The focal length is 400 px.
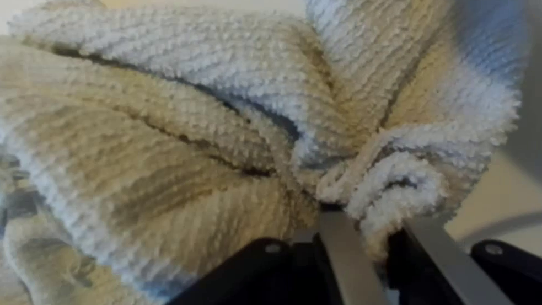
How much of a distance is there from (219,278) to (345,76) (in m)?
0.079

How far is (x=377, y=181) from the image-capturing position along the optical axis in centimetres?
13.0

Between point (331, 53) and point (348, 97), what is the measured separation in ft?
0.053

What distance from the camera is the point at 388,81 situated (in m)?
0.139

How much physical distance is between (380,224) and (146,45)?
0.312 ft

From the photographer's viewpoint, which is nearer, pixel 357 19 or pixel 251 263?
pixel 251 263

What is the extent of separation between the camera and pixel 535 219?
18.4 centimetres

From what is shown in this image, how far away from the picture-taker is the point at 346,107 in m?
0.140

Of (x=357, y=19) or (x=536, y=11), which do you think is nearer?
(x=357, y=19)

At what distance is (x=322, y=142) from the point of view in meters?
0.132

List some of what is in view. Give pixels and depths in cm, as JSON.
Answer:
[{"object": "cloth", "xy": [235, 58], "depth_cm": 13.2}]

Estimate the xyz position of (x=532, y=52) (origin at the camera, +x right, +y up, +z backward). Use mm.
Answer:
(126, 48, -193)

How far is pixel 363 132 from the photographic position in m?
0.140

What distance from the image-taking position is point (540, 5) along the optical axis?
194mm

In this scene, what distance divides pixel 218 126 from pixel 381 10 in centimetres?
6.7

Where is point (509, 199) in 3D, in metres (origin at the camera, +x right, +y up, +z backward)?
(0.112, -0.022, -0.186)

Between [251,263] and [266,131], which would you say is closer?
[251,263]

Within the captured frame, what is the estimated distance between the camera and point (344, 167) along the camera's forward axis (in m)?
0.137
